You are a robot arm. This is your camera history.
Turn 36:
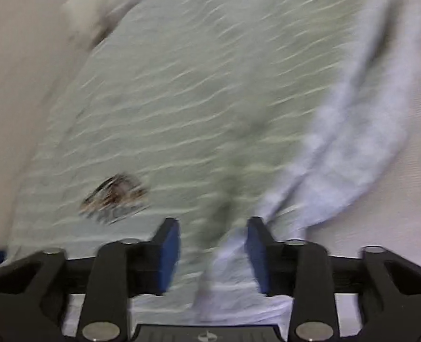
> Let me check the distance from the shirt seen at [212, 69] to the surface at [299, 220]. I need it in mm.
160
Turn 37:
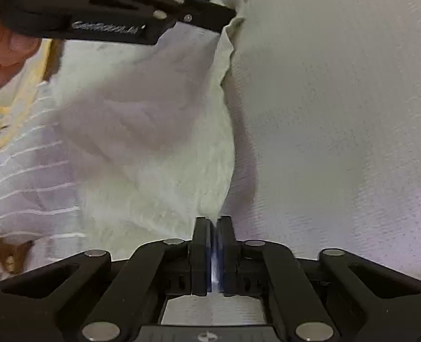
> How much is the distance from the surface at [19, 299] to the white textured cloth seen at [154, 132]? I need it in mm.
174
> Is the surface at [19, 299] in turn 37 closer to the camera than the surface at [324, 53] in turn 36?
yes
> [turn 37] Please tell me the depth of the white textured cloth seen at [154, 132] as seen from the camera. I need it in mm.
229
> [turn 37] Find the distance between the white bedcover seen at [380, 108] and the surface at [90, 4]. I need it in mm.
134
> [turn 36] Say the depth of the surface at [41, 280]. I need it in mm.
73
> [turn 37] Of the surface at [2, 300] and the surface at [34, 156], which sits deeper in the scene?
surface at [34, 156]
